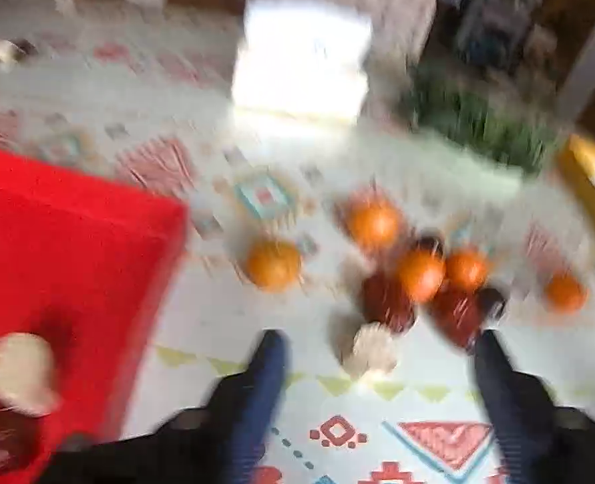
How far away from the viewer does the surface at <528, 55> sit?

2987 mm

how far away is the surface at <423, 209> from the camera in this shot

337 mm

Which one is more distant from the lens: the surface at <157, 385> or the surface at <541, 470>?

the surface at <157, 385>

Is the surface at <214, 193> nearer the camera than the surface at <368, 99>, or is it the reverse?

the surface at <214, 193>

